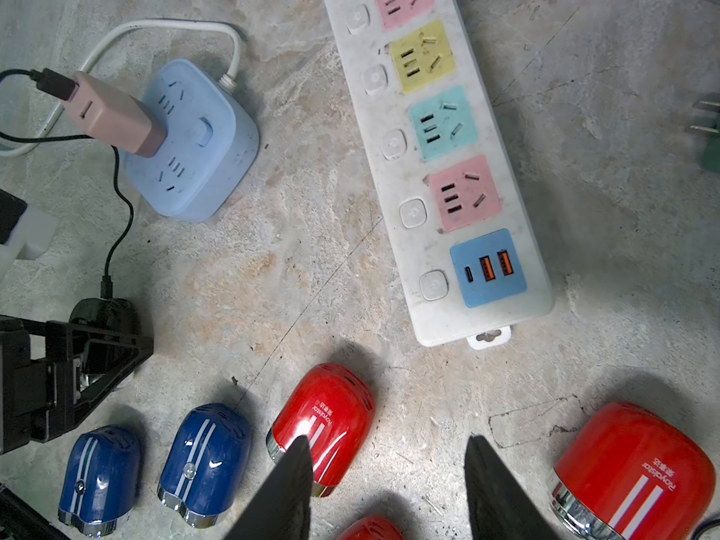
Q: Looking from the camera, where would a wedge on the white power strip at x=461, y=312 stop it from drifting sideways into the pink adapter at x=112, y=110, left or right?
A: left
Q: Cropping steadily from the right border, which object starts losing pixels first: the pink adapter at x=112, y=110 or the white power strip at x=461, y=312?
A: the white power strip
